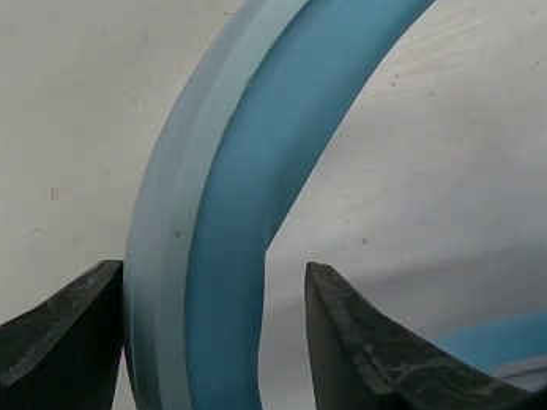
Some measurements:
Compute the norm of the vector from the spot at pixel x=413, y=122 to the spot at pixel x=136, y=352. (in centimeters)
approximately 20 cm
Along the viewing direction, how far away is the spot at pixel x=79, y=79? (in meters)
approximately 0.28 m
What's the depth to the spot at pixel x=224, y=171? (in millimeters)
approximately 109 mm
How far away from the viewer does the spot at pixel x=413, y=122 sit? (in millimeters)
approximately 286 mm
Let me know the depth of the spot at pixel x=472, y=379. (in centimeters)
approximately 8 cm
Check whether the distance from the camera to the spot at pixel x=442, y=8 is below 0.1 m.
no
